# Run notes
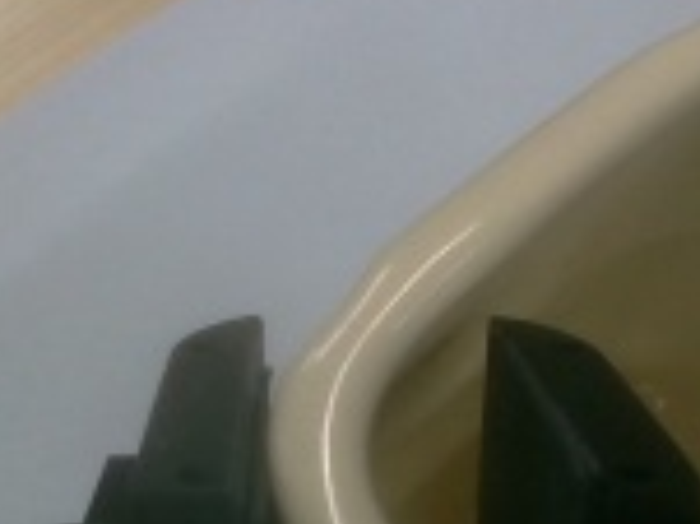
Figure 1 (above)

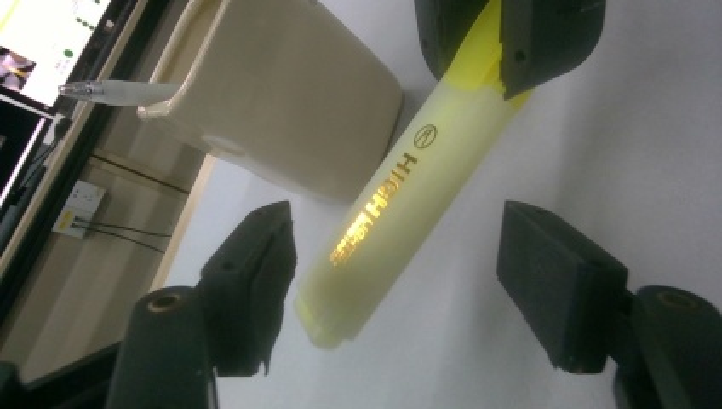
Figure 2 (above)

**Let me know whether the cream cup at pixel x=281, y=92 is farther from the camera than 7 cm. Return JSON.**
{"estimate": true}

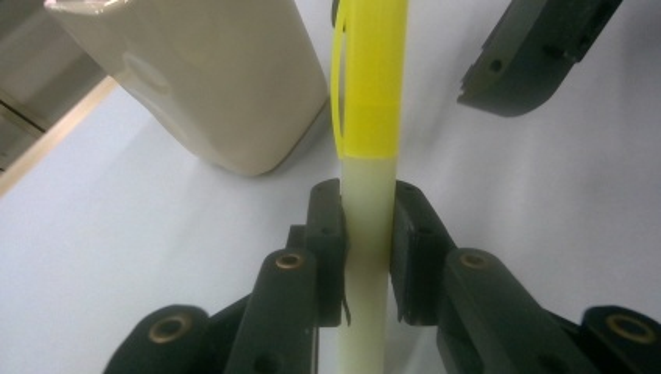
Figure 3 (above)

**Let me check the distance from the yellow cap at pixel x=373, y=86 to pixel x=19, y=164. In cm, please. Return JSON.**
{"estimate_cm": 44.9}

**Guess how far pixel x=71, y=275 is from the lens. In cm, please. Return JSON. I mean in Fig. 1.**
{"estimate_cm": 19.9}

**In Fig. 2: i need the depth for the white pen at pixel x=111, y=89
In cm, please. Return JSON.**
{"estimate_cm": 16.8}

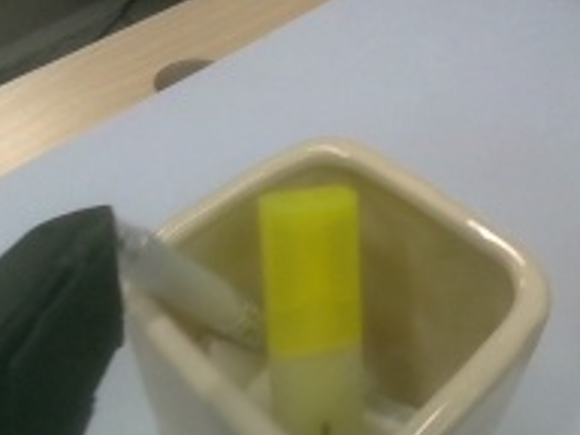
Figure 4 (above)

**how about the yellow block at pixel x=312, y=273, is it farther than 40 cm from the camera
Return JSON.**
{"estimate": false}

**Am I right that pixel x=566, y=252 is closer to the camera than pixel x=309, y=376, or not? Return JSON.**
{"estimate": false}

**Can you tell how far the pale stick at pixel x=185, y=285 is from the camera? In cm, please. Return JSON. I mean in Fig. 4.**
{"estimate_cm": 14.9}

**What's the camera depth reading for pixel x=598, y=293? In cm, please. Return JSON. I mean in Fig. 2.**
{"estimate_cm": 6.5}

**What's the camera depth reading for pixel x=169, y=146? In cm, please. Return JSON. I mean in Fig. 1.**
{"estimate_cm": 21.7}

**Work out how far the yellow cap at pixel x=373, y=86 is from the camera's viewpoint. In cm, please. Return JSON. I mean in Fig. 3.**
{"estimate_cm": 7.7}

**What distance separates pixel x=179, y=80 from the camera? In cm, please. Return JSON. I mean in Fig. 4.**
{"estimate_cm": 43.1}

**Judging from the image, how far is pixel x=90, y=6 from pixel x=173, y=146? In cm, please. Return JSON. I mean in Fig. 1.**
{"estimate_cm": 7.1}

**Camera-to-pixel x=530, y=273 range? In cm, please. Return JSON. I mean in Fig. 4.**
{"estimate_cm": 15.3}

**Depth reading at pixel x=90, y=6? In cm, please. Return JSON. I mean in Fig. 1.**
{"estimate_cm": 26.5}

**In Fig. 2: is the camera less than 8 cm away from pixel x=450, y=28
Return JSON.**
{"estimate": false}

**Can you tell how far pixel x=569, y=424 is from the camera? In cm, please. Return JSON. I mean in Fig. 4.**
{"estimate_cm": 24.2}

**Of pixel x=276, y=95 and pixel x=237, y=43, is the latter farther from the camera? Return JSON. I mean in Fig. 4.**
{"estimate": true}

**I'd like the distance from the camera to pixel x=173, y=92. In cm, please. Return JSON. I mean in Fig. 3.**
{"estimate_cm": 14.2}

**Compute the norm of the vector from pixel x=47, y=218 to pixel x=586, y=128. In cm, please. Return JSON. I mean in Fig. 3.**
{"estimate_cm": 34.3}

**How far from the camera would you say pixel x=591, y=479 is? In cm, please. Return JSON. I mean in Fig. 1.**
{"estimate_cm": 7.4}

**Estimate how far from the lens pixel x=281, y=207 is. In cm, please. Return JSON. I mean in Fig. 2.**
{"estimate_cm": 9.8}

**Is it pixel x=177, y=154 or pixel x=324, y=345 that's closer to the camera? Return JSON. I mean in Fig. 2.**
{"estimate": "pixel x=324, y=345"}

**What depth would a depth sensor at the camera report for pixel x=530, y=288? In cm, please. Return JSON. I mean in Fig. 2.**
{"estimate_cm": 8.3}

